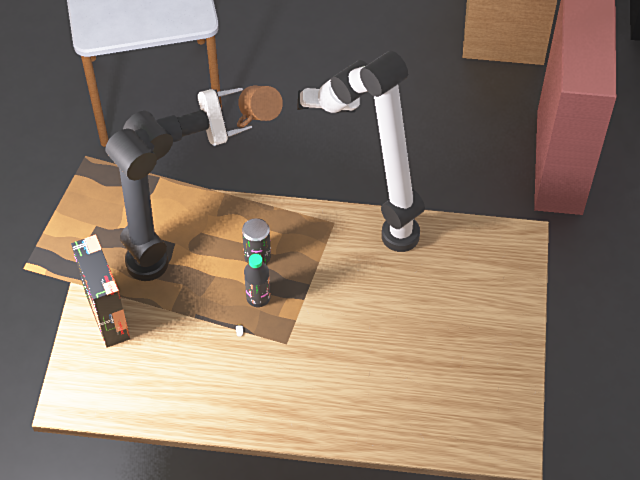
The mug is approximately 0.10 m in width.
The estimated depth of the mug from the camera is 2.99 m.
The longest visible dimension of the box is 0.27 m.
